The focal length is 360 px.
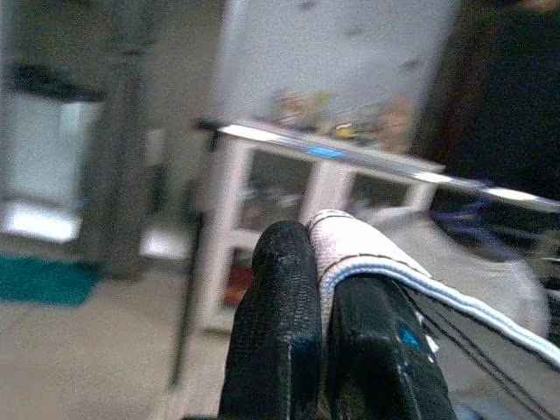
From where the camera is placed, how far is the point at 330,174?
44.39 inches

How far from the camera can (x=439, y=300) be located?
74 mm

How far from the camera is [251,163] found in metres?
1.119

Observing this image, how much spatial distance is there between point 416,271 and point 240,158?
40.84 inches

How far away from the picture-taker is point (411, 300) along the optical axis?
0.075 metres

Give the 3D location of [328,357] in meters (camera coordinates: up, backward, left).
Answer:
(-0.026, -0.063, -0.008)

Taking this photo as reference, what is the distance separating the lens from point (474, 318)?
0.077 m

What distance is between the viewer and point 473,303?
76 millimetres

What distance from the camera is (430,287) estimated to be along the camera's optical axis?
73mm

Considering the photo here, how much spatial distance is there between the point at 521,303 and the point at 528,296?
0.061 feet

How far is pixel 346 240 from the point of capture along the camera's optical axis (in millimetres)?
76

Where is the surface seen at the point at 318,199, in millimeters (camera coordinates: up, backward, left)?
(33, -1150, -108)

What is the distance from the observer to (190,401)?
1004 mm

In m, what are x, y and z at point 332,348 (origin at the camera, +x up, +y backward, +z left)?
(-0.024, -0.062, -0.008)

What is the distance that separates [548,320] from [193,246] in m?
0.700
